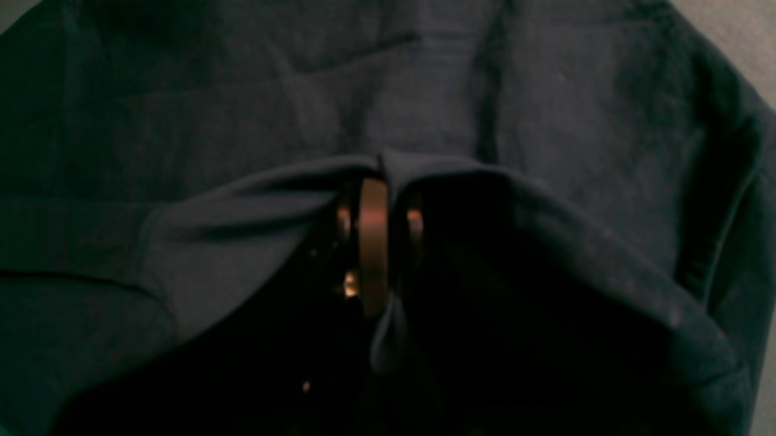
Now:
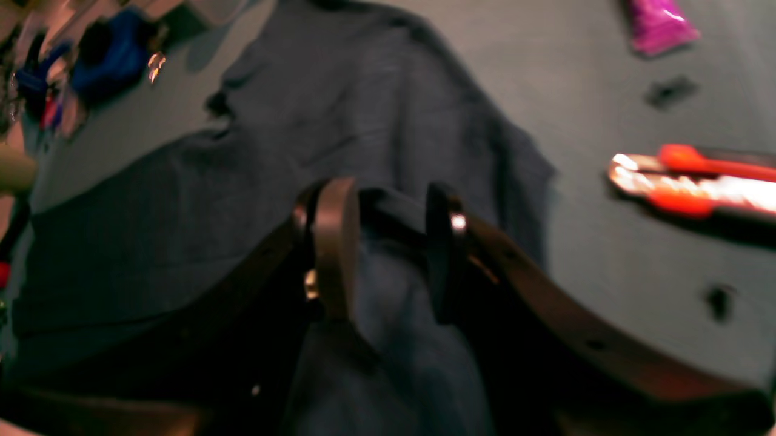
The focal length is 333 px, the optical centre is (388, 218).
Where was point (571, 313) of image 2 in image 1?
on the gripper
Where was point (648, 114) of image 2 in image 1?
out of view
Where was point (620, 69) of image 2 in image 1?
out of view
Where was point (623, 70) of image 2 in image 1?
out of view
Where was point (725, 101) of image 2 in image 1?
out of view
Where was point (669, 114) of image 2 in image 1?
out of view
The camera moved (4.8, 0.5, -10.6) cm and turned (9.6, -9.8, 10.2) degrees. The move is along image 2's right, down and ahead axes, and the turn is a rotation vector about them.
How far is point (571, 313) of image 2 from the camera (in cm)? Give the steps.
Match in image 1: it moves with the camera, so can't triangulate
Depth by eye ≈ 6.1 cm
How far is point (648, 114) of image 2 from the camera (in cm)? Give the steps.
Match in image 1: out of view, so can't triangulate
Depth by eye ≈ 18.8 cm
